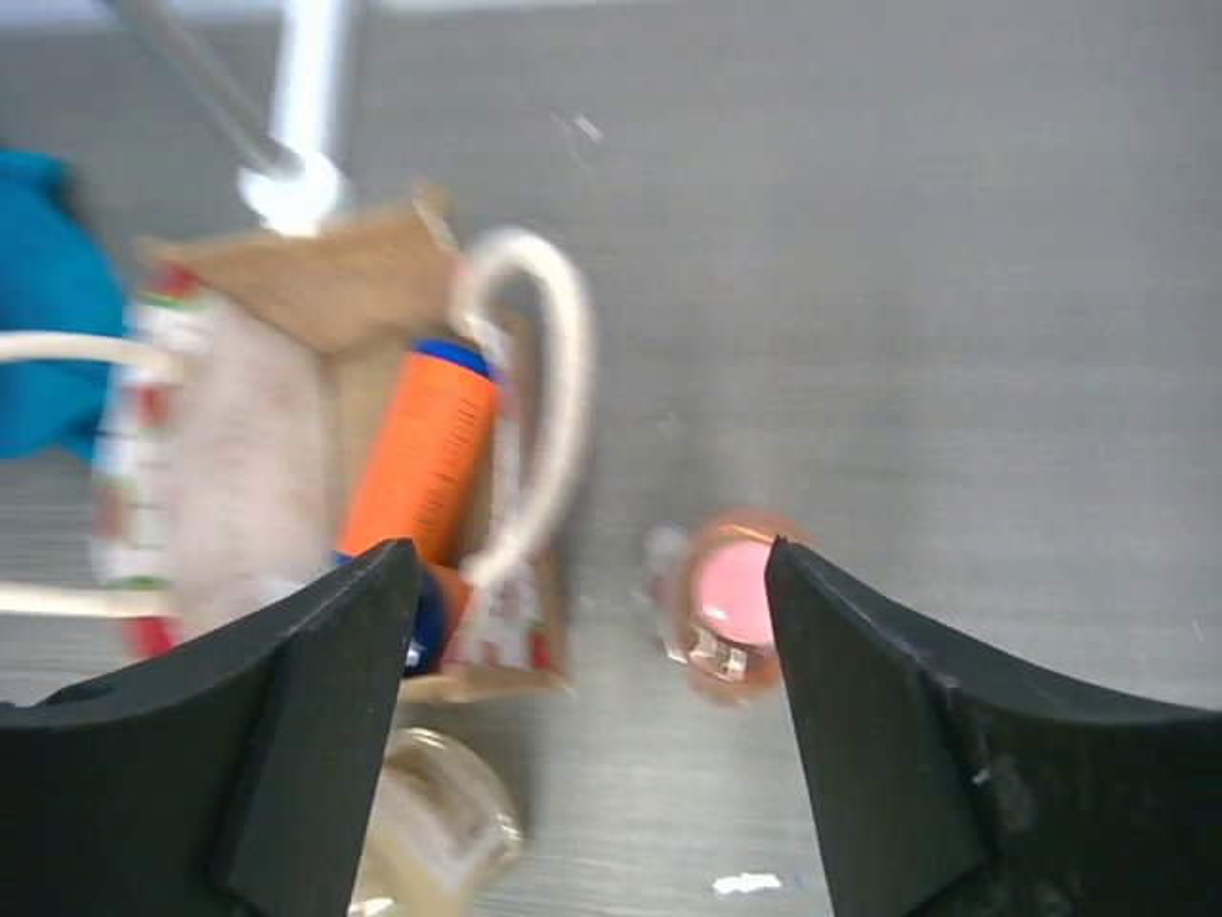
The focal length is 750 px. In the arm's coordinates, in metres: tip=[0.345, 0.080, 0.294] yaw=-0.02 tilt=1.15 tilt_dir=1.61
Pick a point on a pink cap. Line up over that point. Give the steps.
Pink cap: pixel (728, 583)
Going straight down, the gripper lands at: (665, 633)
Gap right in the picture ≈ 0.029 m
Gap up in the picture ≈ 0.004 m
Picture right, in the arm's axes = (cos(yaw), sin(yaw)) = (cos(-0.02), sin(-0.02)) = (1.000, -0.020)
Picture up, in the arm's axes = (-sin(yaw), cos(yaw)) = (0.020, 1.000)
Move = gap right × picture right + gap up × picture up = 0.029 × (1.000, -0.020) + 0.004 × (0.020, 1.000) = (0.029, 0.003) m
New position = tip + move = (0.345, 0.080) + (0.029, 0.003) = (0.374, 0.083) m
Distance to move = √(0.029² + 0.003²) = 0.029 m
Lined up before the move (within 0.02 m)? 0.029 ≥ 0.02, so no
